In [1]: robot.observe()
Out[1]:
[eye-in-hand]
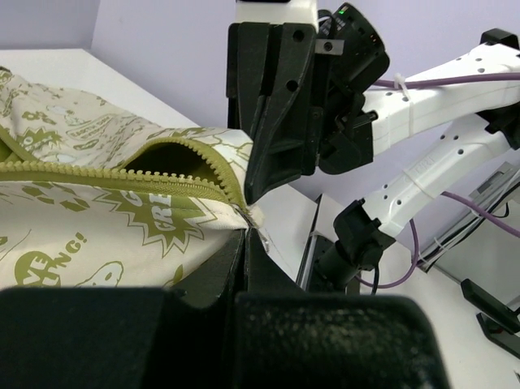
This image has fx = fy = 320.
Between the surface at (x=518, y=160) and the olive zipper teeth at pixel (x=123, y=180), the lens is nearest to the olive zipper teeth at pixel (x=123, y=180).
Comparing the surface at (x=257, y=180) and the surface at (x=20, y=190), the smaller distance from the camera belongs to the surface at (x=20, y=190).
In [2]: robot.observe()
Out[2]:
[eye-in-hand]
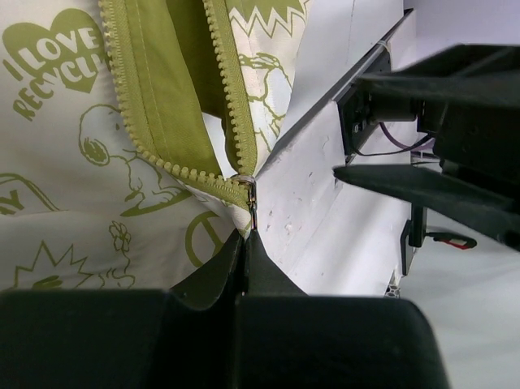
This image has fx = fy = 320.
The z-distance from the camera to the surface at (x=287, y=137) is 12.0 inches.
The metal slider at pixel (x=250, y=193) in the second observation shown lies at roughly 5.3 inches from the camera.
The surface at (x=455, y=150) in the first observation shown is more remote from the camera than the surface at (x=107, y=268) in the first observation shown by 10.9 inches.
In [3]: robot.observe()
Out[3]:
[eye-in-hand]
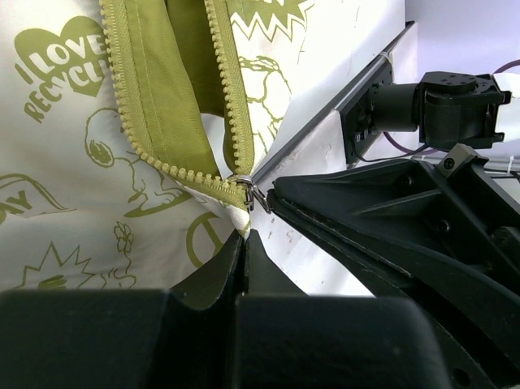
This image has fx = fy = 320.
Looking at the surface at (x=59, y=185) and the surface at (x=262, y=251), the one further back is the surface at (x=59, y=185).
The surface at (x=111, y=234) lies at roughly 6.6 inches from the camera.
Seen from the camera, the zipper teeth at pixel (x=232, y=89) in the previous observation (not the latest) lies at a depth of 5.3 inches.
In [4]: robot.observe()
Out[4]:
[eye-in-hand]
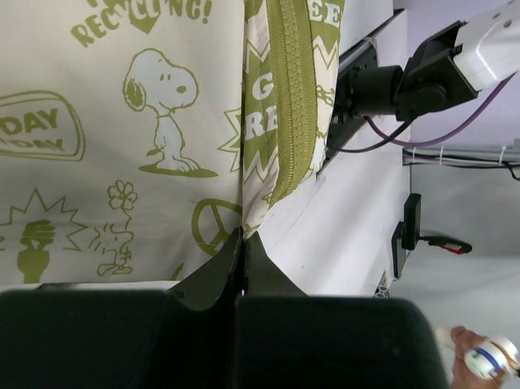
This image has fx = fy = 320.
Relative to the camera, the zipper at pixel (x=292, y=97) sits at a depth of 5.3 inches.
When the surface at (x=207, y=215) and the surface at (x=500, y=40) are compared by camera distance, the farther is the surface at (x=500, y=40).
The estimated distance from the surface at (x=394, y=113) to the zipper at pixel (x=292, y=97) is 12.7 inches.
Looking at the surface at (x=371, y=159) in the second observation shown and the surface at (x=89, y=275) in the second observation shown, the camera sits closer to the surface at (x=89, y=275) in the second observation shown.
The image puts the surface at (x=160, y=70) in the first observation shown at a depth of 30.1 inches.
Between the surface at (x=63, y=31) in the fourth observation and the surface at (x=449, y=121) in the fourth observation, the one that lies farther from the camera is the surface at (x=449, y=121) in the fourth observation.
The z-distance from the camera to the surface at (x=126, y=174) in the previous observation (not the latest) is 6.5 inches.
